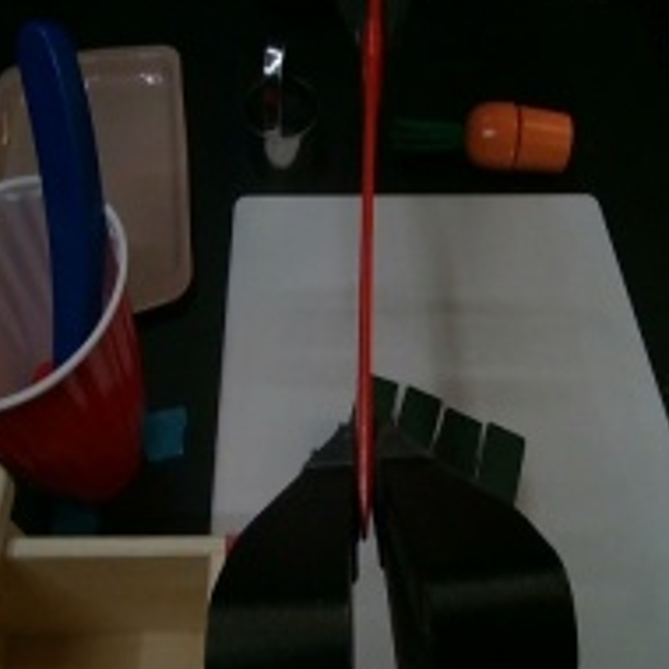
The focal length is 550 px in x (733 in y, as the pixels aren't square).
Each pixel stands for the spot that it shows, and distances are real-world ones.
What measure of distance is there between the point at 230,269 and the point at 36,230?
118 millimetres

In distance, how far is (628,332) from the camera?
32.6 centimetres

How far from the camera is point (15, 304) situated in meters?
0.260

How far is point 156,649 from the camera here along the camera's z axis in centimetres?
24.1

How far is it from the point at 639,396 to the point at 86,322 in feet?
0.951

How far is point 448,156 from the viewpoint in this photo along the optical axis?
1.323 feet

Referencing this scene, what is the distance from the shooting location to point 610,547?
0.865 ft

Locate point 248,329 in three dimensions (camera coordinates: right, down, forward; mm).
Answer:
(-51, -2, 326)

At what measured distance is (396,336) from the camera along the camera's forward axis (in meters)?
0.325

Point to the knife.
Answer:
[371, 177]

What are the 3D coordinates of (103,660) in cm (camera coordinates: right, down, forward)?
(-10.2, 10.8, 24.0)

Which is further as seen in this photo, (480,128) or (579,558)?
(480,128)

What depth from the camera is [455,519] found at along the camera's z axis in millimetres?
86

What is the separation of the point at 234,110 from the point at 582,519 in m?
0.325

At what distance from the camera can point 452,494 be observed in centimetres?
9.3

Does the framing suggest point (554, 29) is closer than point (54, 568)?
No

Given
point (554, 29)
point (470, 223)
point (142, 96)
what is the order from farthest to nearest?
1. point (554, 29)
2. point (142, 96)
3. point (470, 223)

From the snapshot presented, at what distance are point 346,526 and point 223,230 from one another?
297 mm
